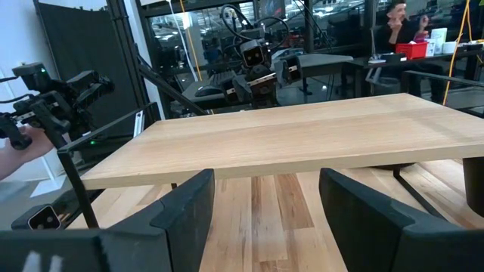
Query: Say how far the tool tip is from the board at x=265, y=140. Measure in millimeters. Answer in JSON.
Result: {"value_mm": 158}
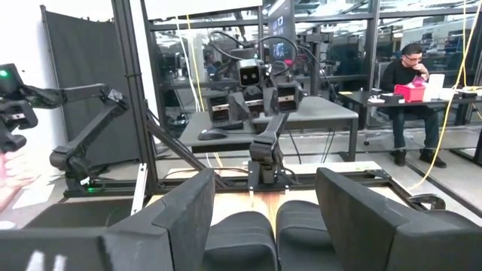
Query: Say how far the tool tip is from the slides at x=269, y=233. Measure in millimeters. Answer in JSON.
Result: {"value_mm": 207}
